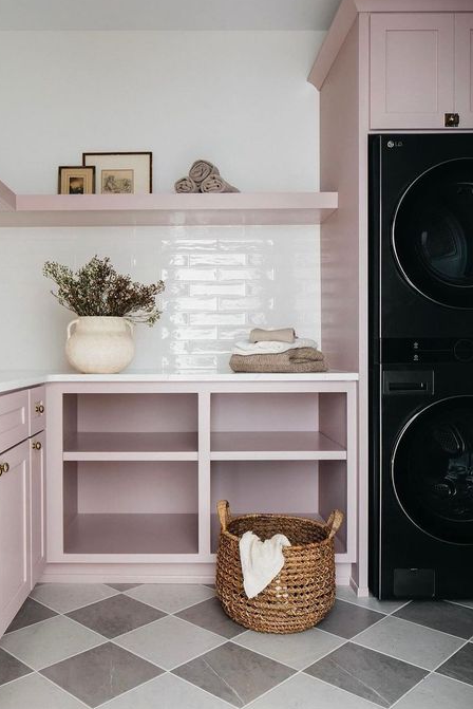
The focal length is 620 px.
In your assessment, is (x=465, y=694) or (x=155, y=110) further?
(x=155, y=110)

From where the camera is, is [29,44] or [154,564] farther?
[29,44]

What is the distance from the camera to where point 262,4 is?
9.22 ft

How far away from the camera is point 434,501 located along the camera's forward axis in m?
2.31

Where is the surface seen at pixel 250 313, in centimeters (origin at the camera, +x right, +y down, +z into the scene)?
(7, -21, 311)

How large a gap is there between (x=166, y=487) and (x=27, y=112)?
1989 millimetres

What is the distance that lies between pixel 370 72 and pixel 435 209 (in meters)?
0.59

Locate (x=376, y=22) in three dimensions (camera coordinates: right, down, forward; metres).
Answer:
(0.53, -1.25, 2.34)

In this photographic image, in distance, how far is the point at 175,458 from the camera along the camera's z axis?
2.50 m

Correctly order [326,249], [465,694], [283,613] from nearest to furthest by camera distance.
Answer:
[465,694] < [283,613] < [326,249]

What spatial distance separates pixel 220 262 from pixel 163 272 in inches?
11.4

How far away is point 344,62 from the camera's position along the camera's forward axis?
8.48 ft

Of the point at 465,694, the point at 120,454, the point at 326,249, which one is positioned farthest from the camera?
the point at 326,249

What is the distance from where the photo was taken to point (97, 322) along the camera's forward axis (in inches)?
99.6

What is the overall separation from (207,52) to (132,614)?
2602 millimetres

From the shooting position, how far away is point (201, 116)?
10.2ft

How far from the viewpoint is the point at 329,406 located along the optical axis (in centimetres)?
280

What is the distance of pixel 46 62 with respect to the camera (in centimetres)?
307

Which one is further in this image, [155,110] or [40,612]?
[155,110]

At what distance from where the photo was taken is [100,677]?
5.90 ft

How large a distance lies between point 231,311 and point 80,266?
78cm

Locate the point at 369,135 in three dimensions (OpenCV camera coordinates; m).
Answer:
(0.51, -0.84, 2.36)

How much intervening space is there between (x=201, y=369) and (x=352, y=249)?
102 cm
